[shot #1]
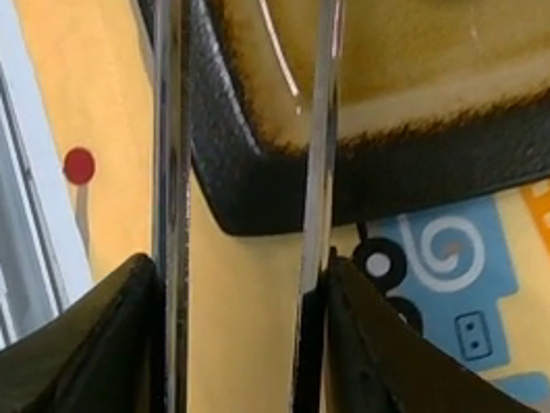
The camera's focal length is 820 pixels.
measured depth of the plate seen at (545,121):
22.9 cm.
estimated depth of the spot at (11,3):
30.4 cm.
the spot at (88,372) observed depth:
9.3 cm.
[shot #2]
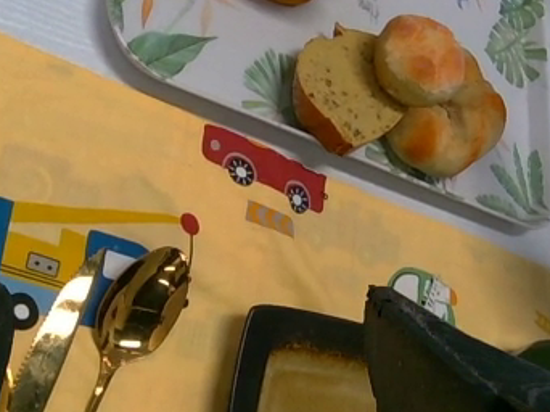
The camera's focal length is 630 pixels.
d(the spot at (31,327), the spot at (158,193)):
10.5 cm.
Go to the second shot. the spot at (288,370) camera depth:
37.9 cm.
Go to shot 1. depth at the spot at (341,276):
13.2 cm.
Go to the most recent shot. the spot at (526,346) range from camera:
55.5 cm.
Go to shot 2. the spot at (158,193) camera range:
36.2 cm.
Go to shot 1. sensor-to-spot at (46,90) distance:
30.3 cm.
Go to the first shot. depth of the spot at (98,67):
29.5 cm.
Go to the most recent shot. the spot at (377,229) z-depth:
47.1 cm.
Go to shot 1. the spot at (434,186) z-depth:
24.0 cm.
